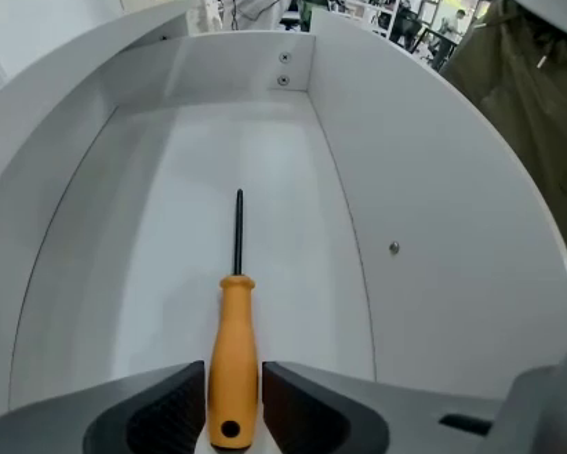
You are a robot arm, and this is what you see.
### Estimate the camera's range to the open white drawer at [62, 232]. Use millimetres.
126 millimetres or so.

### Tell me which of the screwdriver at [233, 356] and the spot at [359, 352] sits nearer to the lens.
That's the screwdriver at [233, 356].

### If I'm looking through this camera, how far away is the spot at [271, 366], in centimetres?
8.3 centimetres or so.

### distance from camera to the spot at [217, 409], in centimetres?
About 7.6 centimetres.

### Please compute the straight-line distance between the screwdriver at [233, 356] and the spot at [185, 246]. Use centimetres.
That's roughly 9.0 centimetres.

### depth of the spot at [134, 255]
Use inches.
Approximately 5.1 inches.

